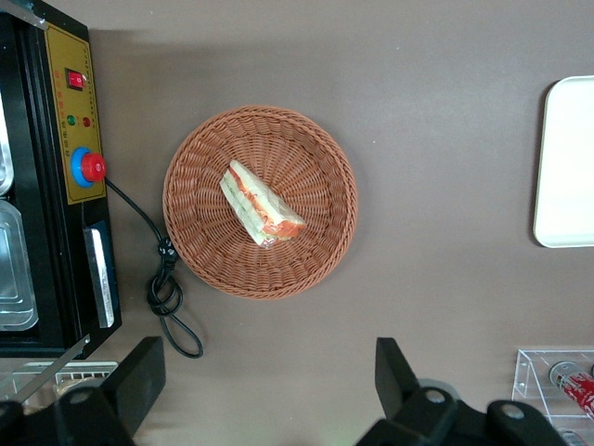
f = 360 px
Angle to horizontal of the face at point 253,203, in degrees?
44 deg.
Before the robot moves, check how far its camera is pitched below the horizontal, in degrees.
79 deg.
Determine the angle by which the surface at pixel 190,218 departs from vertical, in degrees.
33 deg.
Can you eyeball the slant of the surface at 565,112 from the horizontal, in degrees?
1 deg.
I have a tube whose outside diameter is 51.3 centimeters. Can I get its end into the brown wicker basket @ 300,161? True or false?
False.
